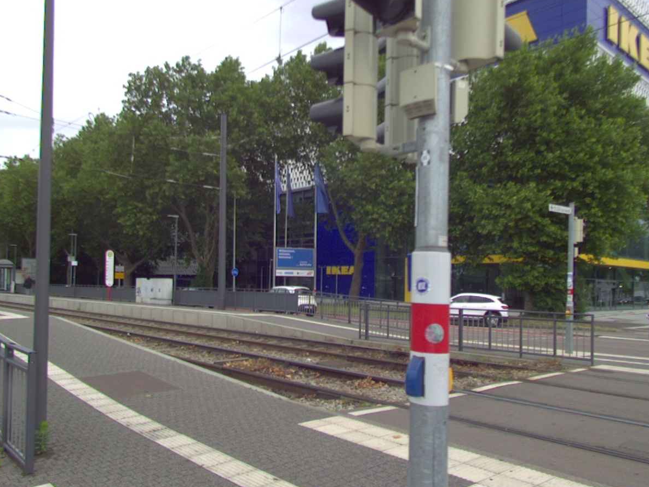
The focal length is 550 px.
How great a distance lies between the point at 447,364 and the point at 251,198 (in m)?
37.2

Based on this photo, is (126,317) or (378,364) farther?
(126,317)

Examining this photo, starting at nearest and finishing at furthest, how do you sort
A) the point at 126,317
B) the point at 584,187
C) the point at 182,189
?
the point at 126,317 < the point at 584,187 < the point at 182,189

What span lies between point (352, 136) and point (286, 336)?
14.0 metres

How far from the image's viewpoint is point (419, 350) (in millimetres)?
12926

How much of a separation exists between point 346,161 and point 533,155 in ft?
43.1

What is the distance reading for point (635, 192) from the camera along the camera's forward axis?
2844cm

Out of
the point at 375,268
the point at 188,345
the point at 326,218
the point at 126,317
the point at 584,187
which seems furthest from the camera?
the point at 375,268

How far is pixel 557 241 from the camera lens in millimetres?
30772

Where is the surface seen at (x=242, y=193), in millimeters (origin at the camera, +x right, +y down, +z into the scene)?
(-5990, -3516, 39475)

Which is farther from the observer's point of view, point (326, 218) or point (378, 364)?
point (326, 218)

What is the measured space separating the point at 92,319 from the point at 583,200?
88.5 feet

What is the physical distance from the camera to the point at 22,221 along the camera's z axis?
60.9 meters

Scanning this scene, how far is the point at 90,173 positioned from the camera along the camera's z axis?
51.7 metres

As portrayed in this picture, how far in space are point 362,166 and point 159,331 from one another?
20147mm

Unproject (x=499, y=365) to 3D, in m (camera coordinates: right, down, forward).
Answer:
(3.48, 2.38, 11.01)

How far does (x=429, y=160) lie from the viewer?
4055 cm

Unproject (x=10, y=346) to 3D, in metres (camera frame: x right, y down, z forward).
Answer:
(-5.59, 1.77, 9.34)

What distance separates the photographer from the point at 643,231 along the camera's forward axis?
32.3 metres

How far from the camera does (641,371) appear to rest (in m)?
9.91

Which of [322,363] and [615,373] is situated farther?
[322,363]

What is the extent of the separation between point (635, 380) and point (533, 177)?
2384 centimetres

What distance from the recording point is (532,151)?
31.8 meters
